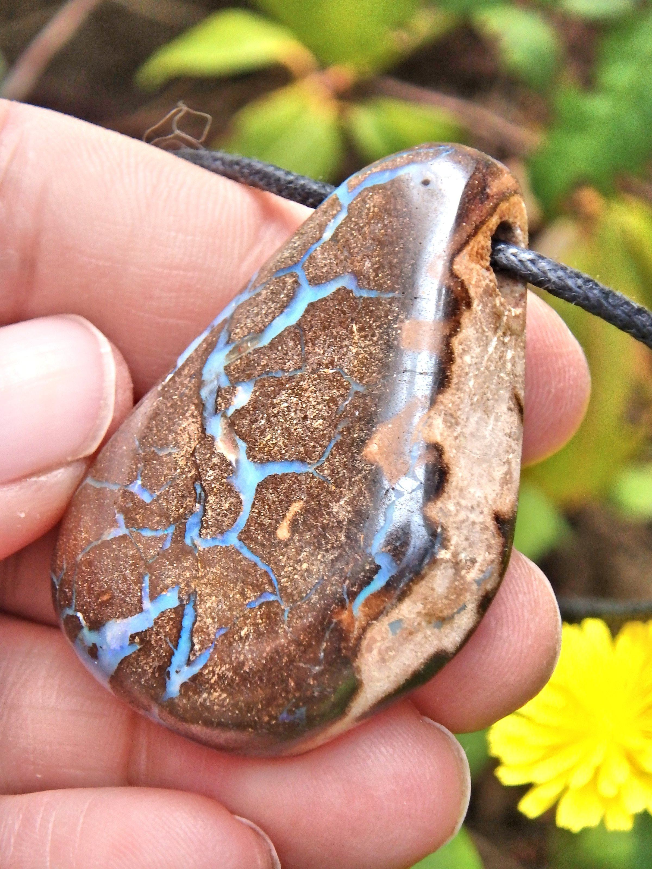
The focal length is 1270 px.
camera range to the point at [280, 693]: 10.1 centimeters.
more remote of the green leaf at [226, 49] and the boulder opal pendant: The green leaf.
the plant stem at [465, 116] depth value: 17.2 centimeters.
more distant of the point at [612, 183] / the black cord at [261, 176]: The point at [612, 183].
sensor-to-point at [224, 707] distance: 10.3 centimeters.
the point at [357, 671] depth value: 10.1 centimeters.
estimated 3D distance, the green leaf at [226, 49] to the plant stem at [465, 116]: 3.4 centimeters.
